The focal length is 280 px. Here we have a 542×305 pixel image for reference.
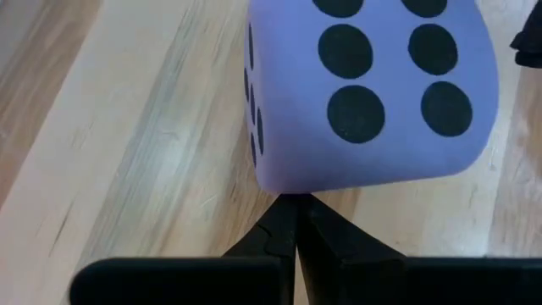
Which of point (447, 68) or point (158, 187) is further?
point (158, 187)

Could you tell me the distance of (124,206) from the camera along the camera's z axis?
5.57 inches

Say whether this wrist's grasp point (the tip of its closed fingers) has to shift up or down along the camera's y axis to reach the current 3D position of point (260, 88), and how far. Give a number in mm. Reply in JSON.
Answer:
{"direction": "up", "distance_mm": 38}

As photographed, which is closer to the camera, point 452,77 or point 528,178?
point 452,77

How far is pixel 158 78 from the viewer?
0.152 metres

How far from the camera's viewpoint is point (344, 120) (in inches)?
2.86

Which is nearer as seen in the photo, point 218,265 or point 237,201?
point 218,265

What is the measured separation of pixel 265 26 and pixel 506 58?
0.196 meters

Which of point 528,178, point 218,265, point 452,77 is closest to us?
point 218,265

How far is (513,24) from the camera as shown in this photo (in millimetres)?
190

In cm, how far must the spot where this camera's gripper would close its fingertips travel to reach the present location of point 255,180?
4.7

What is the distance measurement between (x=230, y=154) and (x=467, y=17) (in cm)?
11.6

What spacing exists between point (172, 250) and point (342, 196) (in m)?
0.097

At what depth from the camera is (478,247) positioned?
165mm

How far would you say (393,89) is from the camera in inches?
2.94

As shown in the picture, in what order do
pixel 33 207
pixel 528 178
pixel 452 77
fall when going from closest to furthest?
pixel 452 77
pixel 33 207
pixel 528 178

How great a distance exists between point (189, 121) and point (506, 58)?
213 mm

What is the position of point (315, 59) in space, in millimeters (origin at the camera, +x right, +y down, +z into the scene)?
(12, -26, 74)

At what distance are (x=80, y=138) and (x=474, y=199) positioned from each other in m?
0.231

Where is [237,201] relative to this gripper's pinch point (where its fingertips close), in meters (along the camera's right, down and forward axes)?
(-0.029, 0.006, 0.040)

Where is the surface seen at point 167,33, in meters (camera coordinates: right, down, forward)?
(-0.061, -0.070, 0.156)

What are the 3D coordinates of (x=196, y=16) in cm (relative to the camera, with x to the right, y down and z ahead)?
(-4.5, -8.1, 16.0)

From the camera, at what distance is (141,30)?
0.154m

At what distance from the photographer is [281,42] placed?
0.248 ft

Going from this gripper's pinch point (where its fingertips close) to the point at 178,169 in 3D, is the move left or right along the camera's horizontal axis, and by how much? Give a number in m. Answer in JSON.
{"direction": "left", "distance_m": 0.061}

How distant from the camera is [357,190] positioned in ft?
0.524
